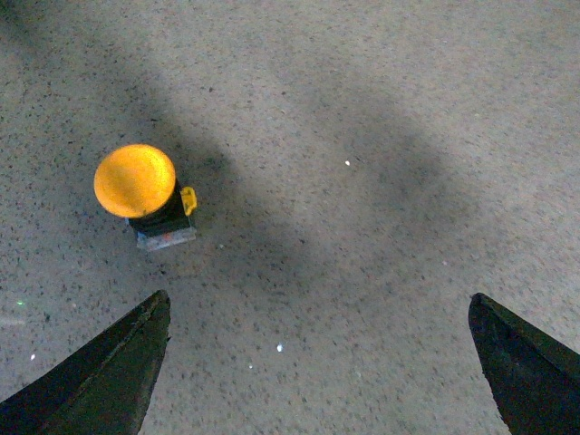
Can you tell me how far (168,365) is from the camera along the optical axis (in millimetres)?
209

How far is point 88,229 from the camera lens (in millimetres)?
234

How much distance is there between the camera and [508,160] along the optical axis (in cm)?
28.4

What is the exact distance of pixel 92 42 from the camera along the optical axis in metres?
0.29

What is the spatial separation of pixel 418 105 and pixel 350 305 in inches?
6.93

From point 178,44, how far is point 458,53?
0.24m

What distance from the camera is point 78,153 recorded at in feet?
0.83

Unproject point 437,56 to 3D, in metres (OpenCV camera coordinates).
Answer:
(0.131, -0.147, 0.318)

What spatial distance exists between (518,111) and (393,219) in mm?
160

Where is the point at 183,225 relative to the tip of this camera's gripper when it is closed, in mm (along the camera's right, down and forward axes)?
(-71, -21, 112)

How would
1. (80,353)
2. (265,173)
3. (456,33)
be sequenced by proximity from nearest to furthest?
(80,353)
(265,173)
(456,33)

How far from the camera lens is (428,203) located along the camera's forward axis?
0.863 feet

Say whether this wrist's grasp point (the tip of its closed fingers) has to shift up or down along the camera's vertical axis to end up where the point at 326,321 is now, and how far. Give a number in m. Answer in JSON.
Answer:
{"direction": "down", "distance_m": 0.040}

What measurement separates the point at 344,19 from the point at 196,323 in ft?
0.94

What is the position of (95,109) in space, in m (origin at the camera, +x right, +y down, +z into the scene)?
(-0.145, -0.084, 0.266)

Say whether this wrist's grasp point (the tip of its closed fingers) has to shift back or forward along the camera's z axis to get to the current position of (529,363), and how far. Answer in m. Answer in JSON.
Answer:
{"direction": "back", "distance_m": 0.023}

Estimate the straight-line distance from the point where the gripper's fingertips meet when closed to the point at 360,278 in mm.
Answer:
144

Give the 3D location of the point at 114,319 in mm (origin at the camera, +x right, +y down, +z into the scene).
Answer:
(-106, 59, 216)

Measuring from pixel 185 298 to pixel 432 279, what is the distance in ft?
0.53

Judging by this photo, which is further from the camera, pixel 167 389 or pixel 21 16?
pixel 21 16

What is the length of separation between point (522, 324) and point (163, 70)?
0.956 ft

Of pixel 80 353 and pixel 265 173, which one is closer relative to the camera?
pixel 80 353

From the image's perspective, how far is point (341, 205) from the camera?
0.26 m

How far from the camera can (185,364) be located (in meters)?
0.21

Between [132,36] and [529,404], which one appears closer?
[529,404]

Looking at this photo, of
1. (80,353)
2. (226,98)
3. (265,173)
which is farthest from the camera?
(226,98)

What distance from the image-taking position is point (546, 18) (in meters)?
0.35
